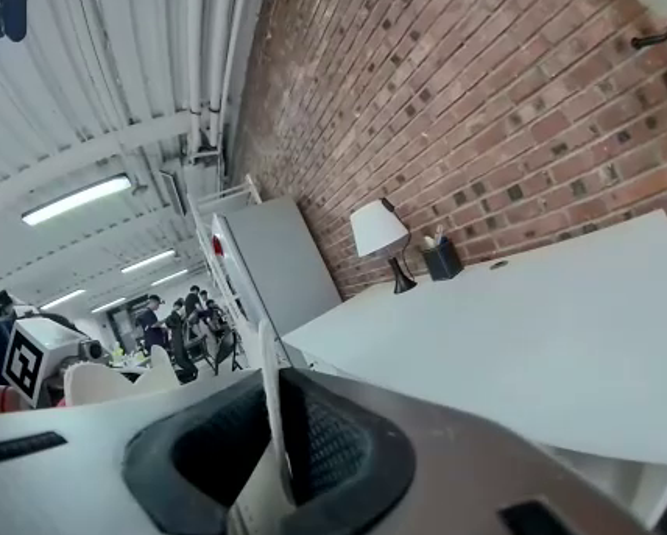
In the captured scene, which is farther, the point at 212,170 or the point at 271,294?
the point at 212,170

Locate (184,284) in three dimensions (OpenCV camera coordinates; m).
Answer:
(-2.853, 0.365, 3.946)

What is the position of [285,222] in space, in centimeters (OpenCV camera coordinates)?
(-31.0, -30.2, 152.1)

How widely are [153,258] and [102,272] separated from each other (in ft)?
3.967

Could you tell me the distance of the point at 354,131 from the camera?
100.7 centimetres

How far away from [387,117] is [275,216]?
0.918 meters

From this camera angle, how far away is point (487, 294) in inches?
22.72

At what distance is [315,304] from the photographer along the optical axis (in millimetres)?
1518

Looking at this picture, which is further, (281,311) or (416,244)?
(281,311)

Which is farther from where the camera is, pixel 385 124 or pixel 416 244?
pixel 416 244

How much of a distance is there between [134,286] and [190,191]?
2593mm

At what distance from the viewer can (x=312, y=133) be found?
4.004 ft

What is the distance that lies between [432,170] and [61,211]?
3076 millimetres

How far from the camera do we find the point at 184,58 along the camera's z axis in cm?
123.2

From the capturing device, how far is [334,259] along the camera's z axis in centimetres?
161.8

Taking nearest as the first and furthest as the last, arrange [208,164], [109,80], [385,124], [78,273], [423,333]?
[423,333], [385,124], [109,80], [208,164], [78,273]

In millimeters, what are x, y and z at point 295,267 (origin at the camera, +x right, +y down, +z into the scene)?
(-242, 1, 1494)

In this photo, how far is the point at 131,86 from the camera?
114.8cm

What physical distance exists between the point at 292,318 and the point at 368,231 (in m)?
0.781

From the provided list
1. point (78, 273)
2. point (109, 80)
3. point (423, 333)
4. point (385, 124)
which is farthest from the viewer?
point (78, 273)

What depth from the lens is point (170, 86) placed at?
4.585ft

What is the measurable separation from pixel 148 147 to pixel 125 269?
2881 mm

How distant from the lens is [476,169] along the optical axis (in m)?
0.705
